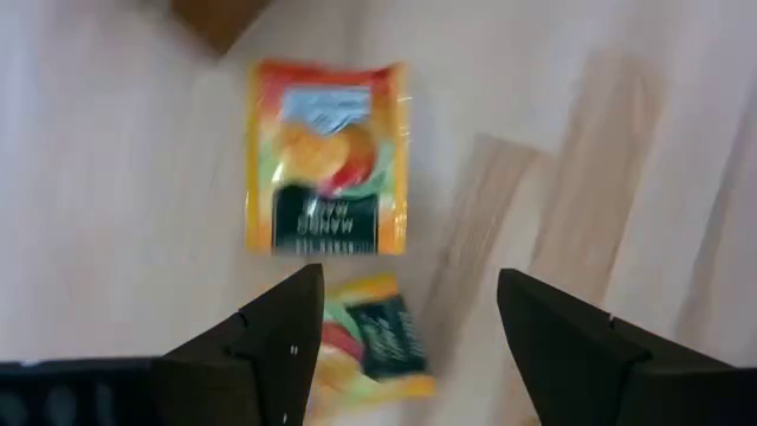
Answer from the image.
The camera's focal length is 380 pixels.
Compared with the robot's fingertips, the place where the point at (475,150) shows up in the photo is higher.
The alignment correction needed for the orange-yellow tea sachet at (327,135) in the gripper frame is 3.2 cm left and 3.4 cm up.
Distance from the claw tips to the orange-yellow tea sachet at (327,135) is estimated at 7.1 cm.
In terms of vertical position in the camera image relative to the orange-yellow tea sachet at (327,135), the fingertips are further down.
